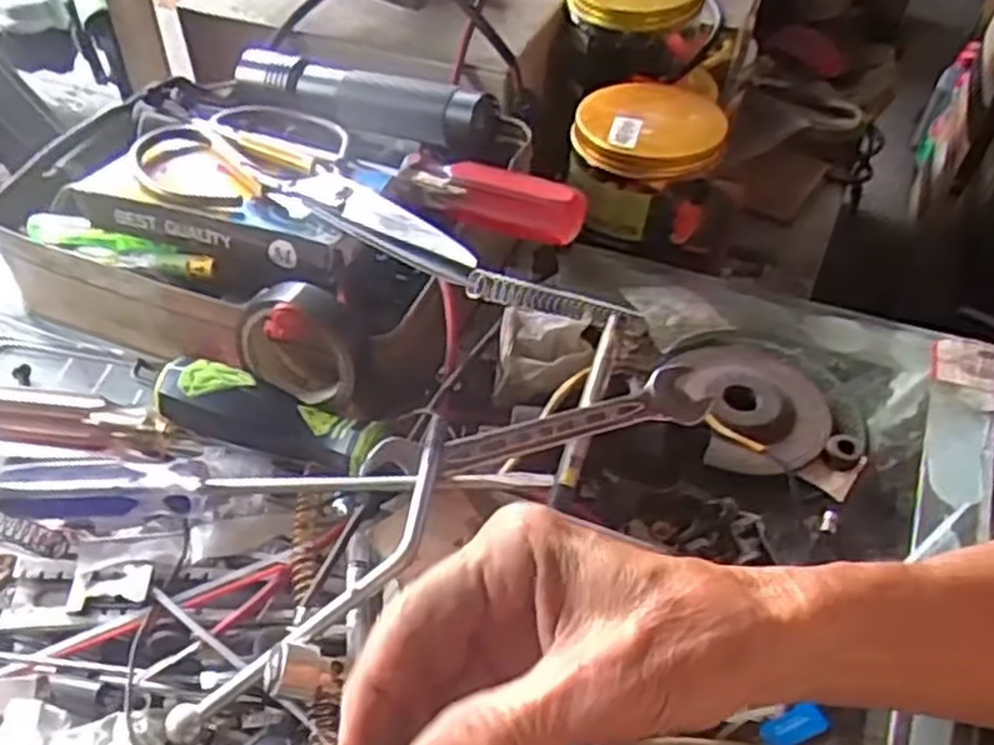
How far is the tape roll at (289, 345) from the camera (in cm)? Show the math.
Edges: (303, 282), (303, 403)
Real span ≈ 5.3 cm
Span in the image = 403 - 282 = 121 px
Focal length ≈ 840 px
Distance from the camera = focal length * real span / span in the image = 840 * 5.3 / 121 = 36.8 cm
